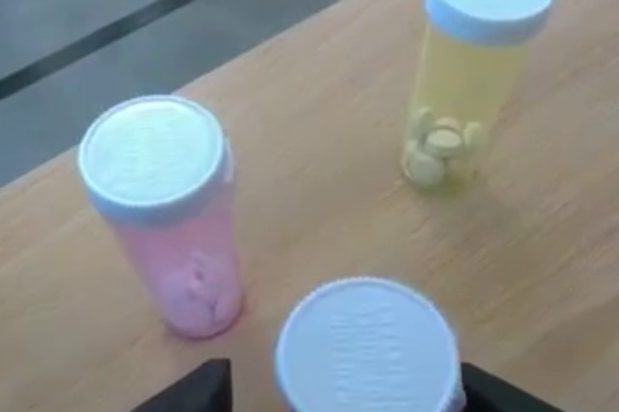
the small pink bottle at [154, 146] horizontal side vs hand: left
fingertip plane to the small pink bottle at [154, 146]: 0.7 cm
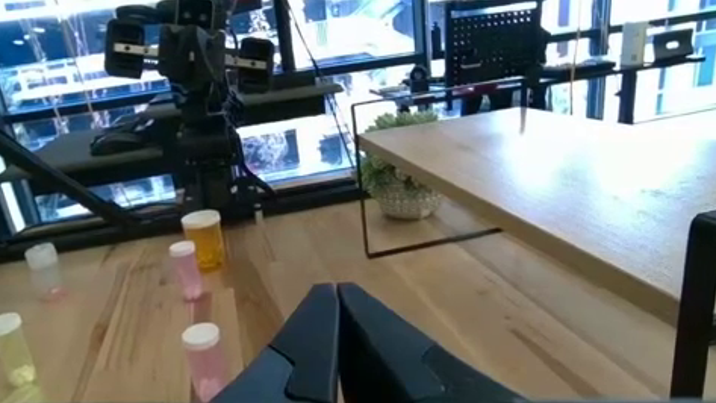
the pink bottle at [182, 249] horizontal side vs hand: left
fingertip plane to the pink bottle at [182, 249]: 37.9 cm
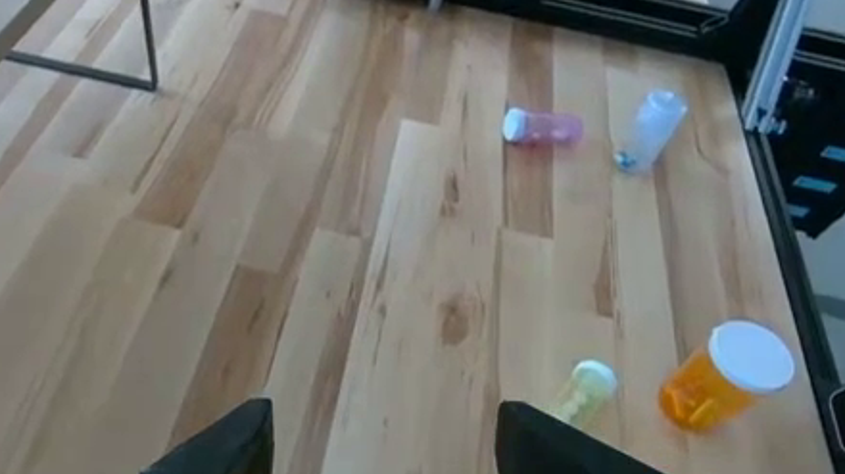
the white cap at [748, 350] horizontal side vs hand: right
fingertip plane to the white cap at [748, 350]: 22.4 cm
